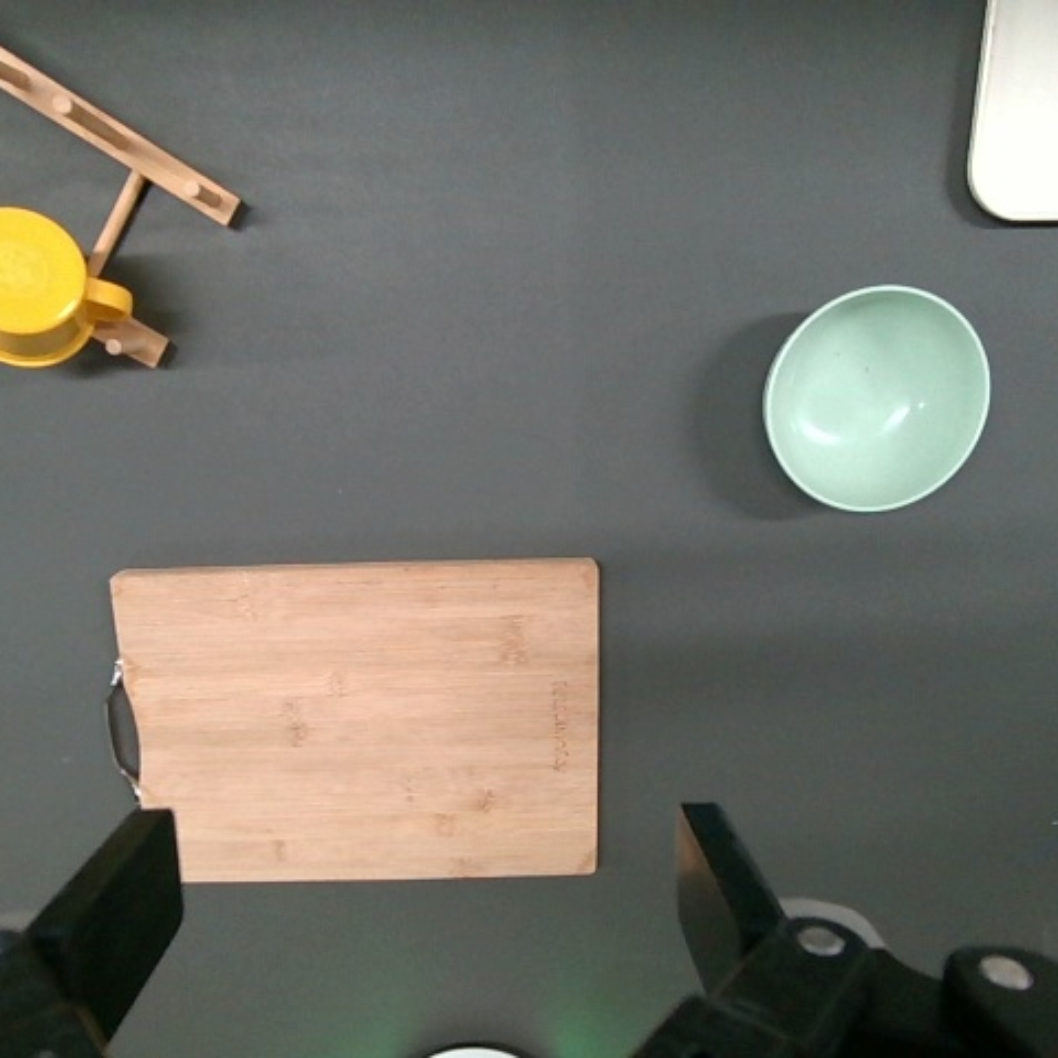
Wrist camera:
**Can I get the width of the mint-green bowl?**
13.3 cm.

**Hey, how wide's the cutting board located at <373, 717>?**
32.2 cm.

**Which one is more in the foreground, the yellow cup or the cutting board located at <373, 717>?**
The yellow cup.

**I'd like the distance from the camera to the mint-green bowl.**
54.3 cm.

